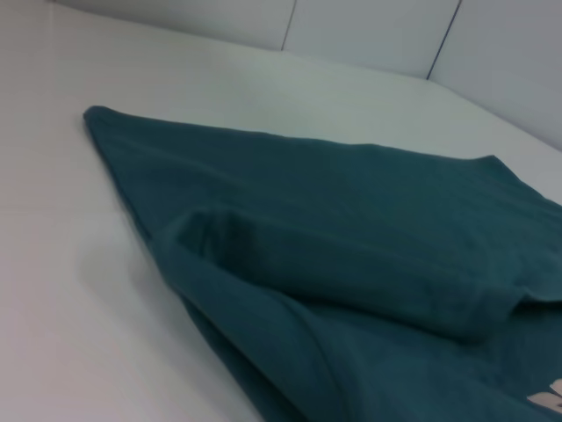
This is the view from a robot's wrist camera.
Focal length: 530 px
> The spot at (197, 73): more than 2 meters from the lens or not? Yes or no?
no
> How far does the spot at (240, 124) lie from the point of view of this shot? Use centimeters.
58.9 centimeters
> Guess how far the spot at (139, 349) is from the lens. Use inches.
10.4 inches
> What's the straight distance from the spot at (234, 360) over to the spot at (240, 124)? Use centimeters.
36.3 centimeters
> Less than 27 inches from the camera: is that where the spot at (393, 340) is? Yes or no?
yes
